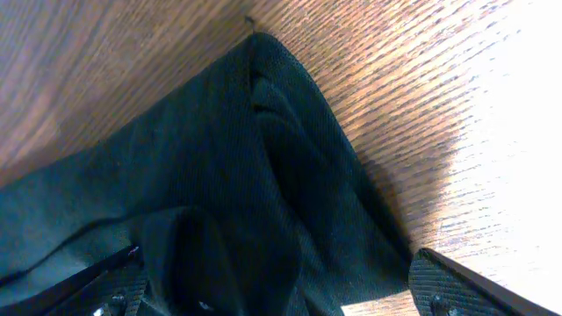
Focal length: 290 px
Straight-line range from the fingertips to the dark fabric at pixel [274, 240]: 1.4 centimeters.
